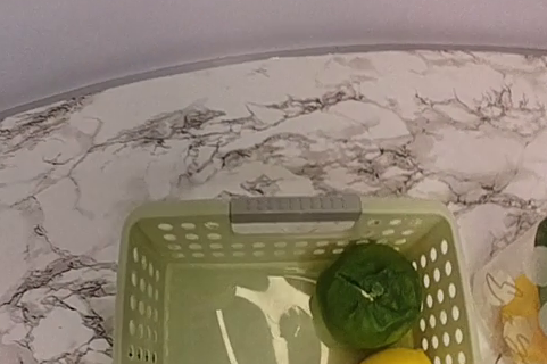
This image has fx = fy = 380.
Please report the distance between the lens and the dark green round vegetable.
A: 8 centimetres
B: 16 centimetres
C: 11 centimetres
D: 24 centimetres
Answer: D
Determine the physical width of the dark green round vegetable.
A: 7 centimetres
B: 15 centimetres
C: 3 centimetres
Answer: A
